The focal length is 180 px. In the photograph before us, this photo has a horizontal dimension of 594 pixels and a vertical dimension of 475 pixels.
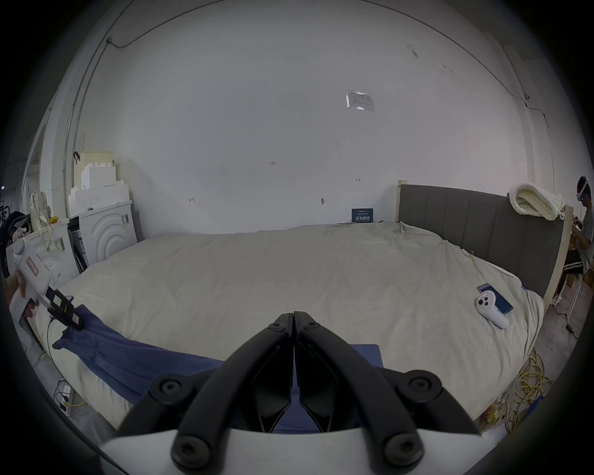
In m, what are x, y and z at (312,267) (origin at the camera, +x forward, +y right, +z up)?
(0.623, 0.056, -0.104)

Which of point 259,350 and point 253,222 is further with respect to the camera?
point 253,222

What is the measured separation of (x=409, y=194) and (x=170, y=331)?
4.485 feet

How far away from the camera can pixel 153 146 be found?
3.293ft

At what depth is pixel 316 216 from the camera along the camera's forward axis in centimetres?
125.1

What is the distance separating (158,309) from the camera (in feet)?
1.218

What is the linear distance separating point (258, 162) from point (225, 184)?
0.932 feet

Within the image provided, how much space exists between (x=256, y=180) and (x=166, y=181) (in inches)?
29.99

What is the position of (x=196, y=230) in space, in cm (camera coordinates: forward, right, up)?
(123.0, -78.8, 6.1)

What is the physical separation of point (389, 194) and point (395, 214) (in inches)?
6.46

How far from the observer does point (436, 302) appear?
1.178 ft

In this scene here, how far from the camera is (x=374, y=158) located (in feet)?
3.751

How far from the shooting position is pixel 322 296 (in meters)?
0.462

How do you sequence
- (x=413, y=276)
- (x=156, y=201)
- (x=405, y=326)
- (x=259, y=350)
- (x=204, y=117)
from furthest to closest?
1. (x=156, y=201)
2. (x=204, y=117)
3. (x=413, y=276)
4. (x=405, y=326)
5. (x=259, y=350)

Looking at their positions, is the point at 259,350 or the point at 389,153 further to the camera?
the point at 389,153

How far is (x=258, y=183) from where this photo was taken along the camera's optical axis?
1.164m

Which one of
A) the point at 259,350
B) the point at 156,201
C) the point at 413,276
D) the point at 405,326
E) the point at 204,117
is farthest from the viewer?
the point at 156,201

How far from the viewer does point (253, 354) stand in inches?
2.39

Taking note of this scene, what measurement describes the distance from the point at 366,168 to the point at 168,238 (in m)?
1.520

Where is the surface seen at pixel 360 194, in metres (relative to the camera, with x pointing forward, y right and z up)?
(1.220, 0.464, 0.317)

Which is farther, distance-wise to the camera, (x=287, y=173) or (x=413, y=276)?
(x=287, y=173)

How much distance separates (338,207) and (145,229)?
1679 mm

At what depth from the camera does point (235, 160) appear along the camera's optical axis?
110.9 cm
